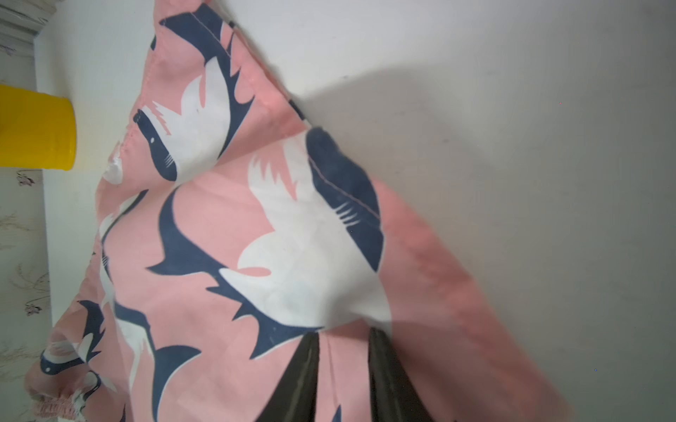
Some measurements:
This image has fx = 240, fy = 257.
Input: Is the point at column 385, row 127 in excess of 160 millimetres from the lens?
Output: No.
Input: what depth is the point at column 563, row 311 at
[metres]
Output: 0.063
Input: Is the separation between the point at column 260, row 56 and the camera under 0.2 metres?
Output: Yes.
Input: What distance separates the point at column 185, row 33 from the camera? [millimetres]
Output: 136
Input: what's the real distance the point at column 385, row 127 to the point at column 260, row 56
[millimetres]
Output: 70
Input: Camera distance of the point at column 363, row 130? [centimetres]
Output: 8.6
